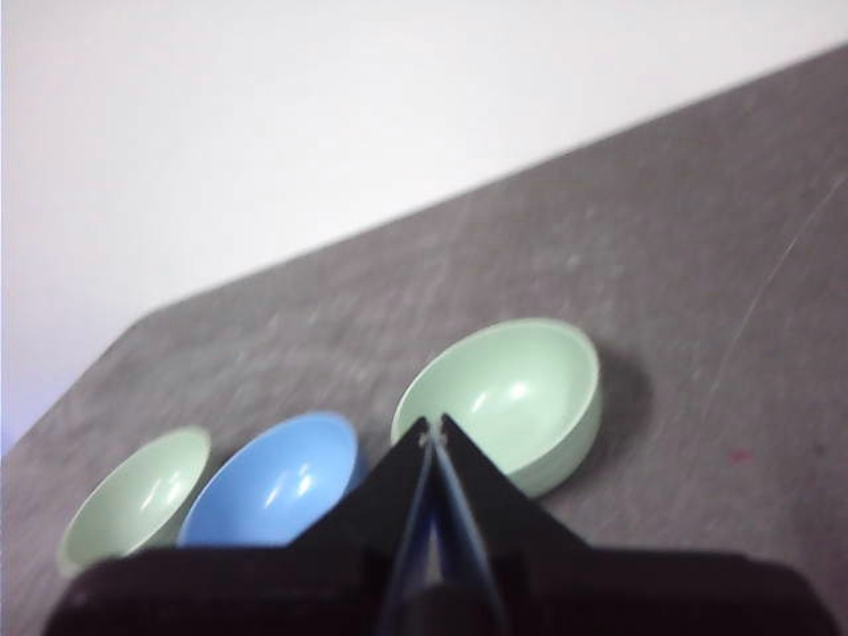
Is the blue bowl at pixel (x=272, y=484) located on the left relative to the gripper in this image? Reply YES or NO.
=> YES
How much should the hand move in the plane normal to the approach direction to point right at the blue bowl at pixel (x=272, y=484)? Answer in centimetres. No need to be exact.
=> 12 left and 21 down
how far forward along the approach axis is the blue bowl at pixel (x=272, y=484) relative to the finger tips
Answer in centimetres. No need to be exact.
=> 26
